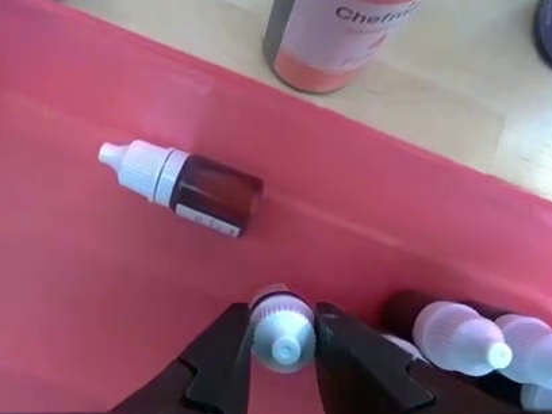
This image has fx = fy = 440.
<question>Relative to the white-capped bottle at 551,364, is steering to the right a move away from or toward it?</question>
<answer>toward</answer>
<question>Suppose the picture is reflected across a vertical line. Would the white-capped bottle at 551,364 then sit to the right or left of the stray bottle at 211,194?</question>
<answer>left</answer>
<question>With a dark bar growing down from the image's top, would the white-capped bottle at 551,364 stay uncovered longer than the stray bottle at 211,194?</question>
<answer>yes</answer>
